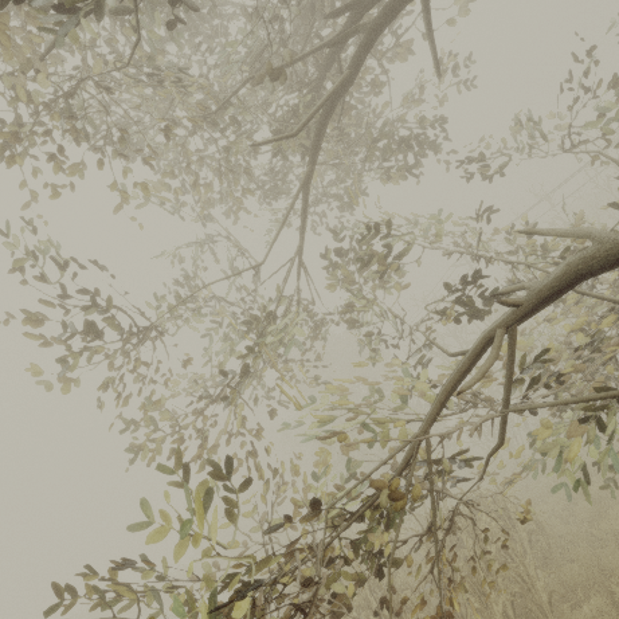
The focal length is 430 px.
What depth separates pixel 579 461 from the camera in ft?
16.7

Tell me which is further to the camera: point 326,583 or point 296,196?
point 296,196

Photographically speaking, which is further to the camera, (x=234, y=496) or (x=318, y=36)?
(x=234, y=496)

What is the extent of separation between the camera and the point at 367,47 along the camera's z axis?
4402 mm

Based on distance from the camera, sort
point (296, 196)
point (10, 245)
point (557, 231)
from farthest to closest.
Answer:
point (296, 196), point (10, 245), point (557, 231)

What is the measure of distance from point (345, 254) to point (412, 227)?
1.17 meters

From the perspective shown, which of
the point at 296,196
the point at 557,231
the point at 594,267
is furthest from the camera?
the point at 296,196

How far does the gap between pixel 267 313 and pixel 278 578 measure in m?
2.95

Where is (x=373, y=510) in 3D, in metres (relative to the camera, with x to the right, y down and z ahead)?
(0.53, 1.62, 3.69)

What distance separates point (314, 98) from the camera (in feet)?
21.0

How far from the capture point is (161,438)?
5.96m

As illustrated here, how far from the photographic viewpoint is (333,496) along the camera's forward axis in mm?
4805

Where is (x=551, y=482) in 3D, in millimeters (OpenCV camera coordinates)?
(7706, 5392, 14126)

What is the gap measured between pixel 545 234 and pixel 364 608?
724 centimetres

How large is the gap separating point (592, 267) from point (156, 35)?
473 cm

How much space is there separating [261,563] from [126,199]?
133 inches

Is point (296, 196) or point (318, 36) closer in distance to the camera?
point (296, 196)

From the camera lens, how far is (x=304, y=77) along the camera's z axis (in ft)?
19.9

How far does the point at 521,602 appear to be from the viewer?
24.8 ft

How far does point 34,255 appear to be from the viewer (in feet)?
15.0

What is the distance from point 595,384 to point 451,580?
7.56 feet

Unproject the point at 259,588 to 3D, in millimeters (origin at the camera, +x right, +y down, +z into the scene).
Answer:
(-363, 2038, 3421)

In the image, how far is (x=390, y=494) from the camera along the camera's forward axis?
10.7 feet
